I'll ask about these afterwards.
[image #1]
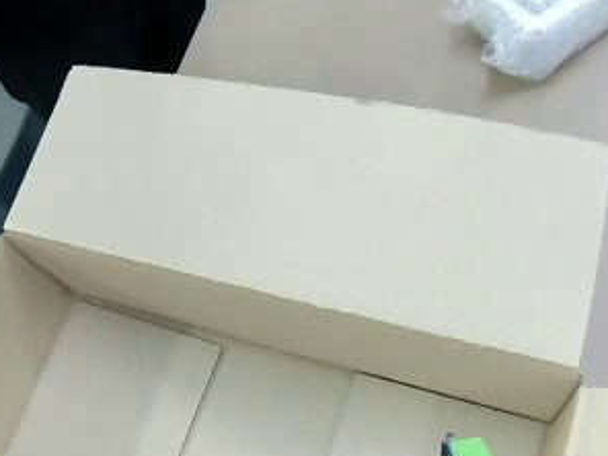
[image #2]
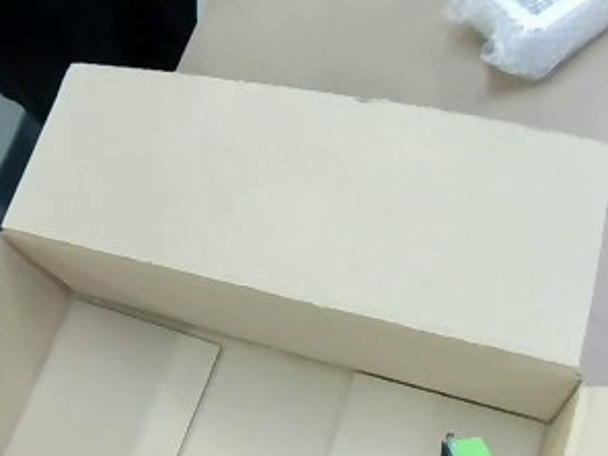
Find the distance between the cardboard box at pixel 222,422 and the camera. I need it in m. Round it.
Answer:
I'd estimate 0.46 m.
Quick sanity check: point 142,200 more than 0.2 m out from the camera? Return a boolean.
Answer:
true
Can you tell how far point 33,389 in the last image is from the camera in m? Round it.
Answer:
0.50 m or so.
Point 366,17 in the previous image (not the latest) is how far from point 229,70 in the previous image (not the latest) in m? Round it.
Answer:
0.12 m
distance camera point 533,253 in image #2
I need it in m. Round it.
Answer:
0.36 m, roughly.
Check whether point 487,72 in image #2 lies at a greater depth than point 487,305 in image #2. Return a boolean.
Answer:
true
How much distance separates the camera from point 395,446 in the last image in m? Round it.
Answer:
Looks like 0.44 m.
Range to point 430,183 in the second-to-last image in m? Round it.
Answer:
Around 0.39 m.
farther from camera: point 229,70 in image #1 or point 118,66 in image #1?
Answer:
Point 118,66 in image #1 is further.
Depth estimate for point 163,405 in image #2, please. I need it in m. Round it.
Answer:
Looks like 0.47 m.
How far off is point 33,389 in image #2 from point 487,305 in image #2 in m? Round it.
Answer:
About 0.32 m apart.
